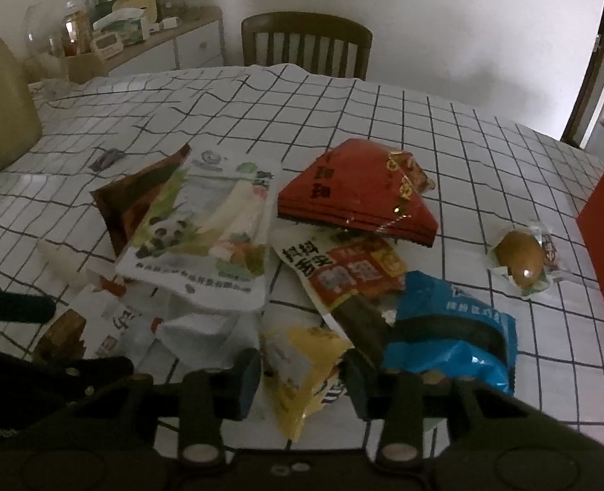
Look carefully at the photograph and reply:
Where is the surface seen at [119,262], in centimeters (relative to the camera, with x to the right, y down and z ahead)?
(-8.8, 0.7, 14.7)

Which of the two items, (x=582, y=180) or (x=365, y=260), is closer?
(x=365, y=260)

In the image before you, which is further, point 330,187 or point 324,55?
point 324,55

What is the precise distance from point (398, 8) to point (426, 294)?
105.9 cm

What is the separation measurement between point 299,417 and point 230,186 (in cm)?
15.5

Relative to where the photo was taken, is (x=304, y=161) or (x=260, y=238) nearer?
(x=260, y=238)

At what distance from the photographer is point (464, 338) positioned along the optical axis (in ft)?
0.46

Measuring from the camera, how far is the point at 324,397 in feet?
0.49

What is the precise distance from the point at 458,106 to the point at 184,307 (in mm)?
495

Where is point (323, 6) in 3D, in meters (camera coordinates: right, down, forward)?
(0.067, -0.783, 0.895)

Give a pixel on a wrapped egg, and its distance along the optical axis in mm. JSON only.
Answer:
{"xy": [520, 259], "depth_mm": 213}

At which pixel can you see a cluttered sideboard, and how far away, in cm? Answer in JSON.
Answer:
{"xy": [150, 41], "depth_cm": 70.7}

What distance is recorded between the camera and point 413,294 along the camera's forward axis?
0.578ft

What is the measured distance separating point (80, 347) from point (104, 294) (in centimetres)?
3.8

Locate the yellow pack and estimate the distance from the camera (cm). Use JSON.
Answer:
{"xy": [304, 376], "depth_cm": 14.6}

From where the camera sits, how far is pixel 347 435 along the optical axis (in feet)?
0.50

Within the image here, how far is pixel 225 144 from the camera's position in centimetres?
34.1

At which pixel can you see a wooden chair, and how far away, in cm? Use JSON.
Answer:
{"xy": [306, 25], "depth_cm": 91.5}

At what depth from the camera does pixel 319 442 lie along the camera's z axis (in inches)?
5.92

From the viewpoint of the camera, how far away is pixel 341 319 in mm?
191

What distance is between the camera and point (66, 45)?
1.735ft
